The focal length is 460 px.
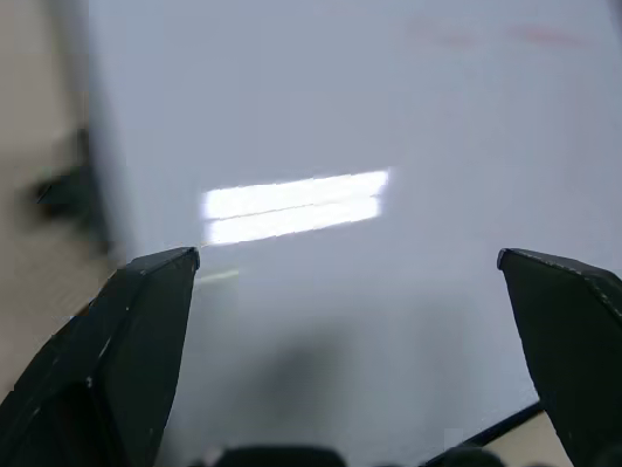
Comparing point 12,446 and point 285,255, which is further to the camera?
point 285,255

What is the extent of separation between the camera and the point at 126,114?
134mm

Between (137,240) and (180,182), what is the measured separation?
2.1 centimetres

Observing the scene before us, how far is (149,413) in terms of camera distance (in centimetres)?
7.5

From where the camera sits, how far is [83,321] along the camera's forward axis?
0.068 m

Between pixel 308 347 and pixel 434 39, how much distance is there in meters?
0.132

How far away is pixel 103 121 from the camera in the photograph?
132 mm

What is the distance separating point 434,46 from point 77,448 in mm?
178

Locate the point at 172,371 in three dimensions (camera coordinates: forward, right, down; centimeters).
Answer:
(8.8, -2.6, 2.6)

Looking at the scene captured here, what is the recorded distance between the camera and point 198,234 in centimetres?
13.3

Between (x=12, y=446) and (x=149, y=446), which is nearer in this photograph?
(x=12, y=446)

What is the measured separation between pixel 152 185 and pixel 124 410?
0.079 meters

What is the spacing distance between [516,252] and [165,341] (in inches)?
2.88

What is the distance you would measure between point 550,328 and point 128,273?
0.077 metres

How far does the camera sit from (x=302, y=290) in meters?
0.137

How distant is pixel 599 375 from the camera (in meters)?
0.072

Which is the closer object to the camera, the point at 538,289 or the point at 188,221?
the point at 538,289

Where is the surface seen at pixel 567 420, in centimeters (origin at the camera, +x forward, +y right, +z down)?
(8.0, 4.5, 3.3)

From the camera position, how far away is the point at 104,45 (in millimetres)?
134

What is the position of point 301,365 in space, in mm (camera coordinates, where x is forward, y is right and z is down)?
(129, -3, 37)

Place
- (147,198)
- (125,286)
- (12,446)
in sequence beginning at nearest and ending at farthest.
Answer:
1. (12,446)
2. (125,286)
3. (147,198)

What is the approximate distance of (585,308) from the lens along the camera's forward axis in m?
0.075

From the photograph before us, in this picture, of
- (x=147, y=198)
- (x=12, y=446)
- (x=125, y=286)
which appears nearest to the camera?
(x=12, y=446)
